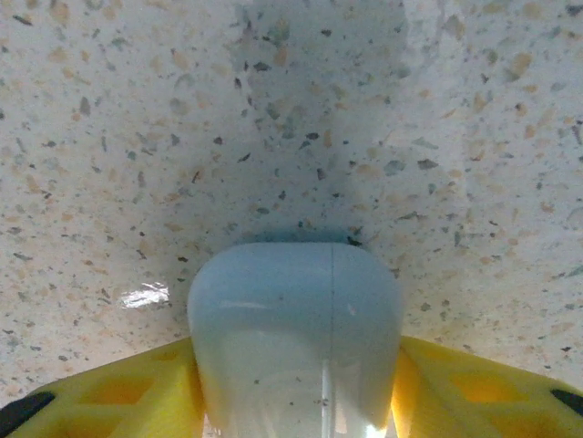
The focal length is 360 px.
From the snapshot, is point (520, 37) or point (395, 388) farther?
point (395, 388)

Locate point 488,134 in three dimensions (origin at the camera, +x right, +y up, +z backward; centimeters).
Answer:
(3.8, 1.7, -6.9)

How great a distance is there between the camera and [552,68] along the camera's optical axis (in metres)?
0.063

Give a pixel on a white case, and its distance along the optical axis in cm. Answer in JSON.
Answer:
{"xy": [296, 338], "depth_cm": 7.0}

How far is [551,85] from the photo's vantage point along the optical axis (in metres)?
0.064

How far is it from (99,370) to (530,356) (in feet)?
0.336

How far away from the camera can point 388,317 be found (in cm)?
7.1

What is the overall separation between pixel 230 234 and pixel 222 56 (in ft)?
0.121

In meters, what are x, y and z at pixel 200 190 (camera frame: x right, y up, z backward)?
(-0.020, 0.007, -0.077)

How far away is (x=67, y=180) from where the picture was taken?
7.8cm

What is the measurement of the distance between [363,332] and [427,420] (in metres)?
0.020

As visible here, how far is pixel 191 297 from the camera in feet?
0.241

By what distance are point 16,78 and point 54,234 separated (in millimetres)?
34

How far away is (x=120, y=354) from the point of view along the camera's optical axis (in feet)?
0.325

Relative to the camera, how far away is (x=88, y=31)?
0.213ft

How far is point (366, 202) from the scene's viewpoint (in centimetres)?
7.6
